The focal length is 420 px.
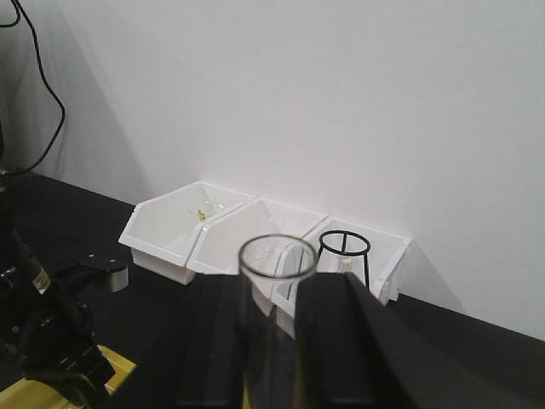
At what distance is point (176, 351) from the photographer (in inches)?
3.29

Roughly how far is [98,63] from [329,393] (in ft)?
3.601

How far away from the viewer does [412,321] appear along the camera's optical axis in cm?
71.7

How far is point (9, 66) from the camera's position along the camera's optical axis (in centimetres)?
119.1

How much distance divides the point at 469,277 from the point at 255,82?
1.736ft

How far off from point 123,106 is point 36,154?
1.345 feet

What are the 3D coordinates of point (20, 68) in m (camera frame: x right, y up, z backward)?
(-0.695, 0.341, -1.169)

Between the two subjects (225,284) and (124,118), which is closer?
(225,284)

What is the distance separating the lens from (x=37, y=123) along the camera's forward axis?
120.2cm

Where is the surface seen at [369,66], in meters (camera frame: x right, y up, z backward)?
(0.163, 0.213, -0.720)

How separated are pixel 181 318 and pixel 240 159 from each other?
0.809 metres

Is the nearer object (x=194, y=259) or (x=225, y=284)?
(x=225, y=284)

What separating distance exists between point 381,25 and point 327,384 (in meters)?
0.710

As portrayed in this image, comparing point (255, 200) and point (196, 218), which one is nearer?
point (255, 200)

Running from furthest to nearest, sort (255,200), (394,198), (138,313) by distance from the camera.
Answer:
(255,200) > (394,198) > (138,313)

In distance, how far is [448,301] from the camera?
754 millimetres

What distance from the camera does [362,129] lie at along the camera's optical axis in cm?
75.2

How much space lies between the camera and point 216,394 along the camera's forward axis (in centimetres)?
7.1

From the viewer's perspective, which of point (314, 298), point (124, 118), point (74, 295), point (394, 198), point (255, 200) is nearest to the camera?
point (314, 298)

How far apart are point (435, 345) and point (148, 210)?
559 mm

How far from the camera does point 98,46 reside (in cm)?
100.8

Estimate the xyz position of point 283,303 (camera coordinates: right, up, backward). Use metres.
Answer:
(0.003, -0.027, -0.101)

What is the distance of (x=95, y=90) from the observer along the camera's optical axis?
1053 mm
